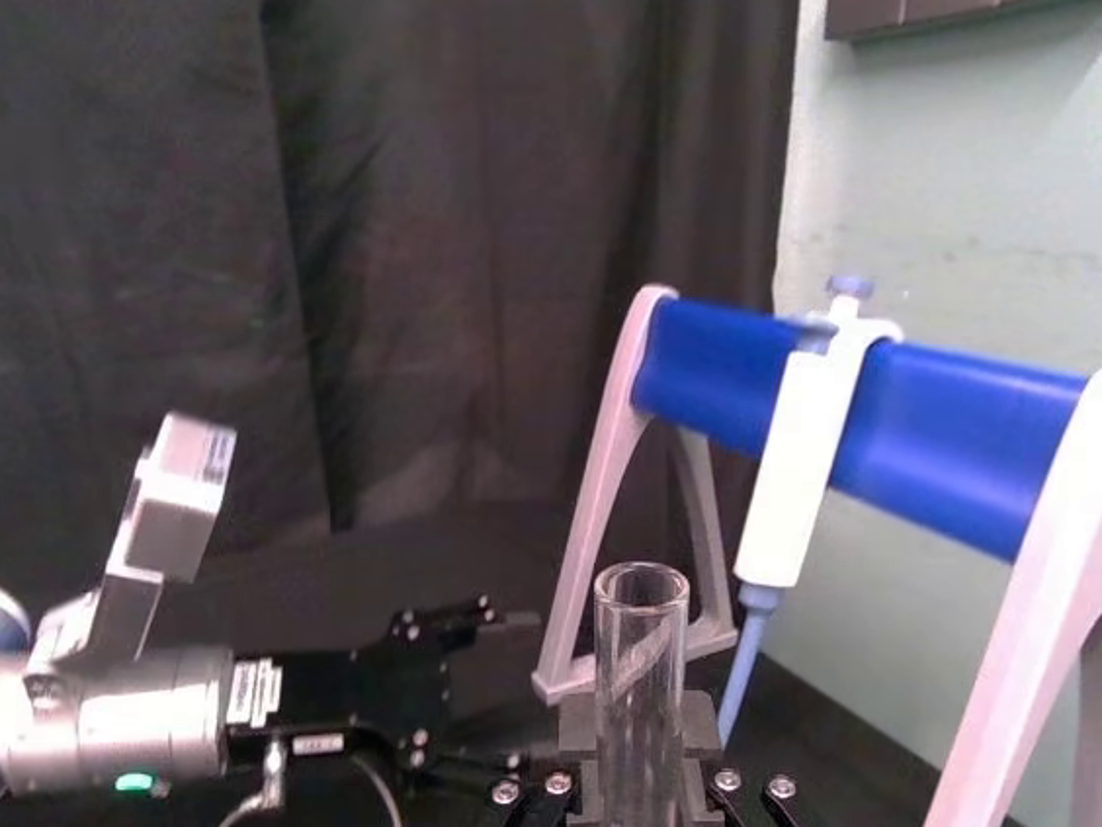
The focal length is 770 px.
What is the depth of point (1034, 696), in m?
0.260
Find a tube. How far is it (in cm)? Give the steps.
Position in the image: (641, 597)
Edge pixels: (596, 718), (680, 718)
Size in pixels = 680 - 596 = 84 px
Real size ~ 1.5 cm
Distance from the camera = focal length * real size / size in pixels = 770 * 1.5 / 84 = 13.8 cm
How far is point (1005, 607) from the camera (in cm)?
27.0
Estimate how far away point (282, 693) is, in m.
0.340
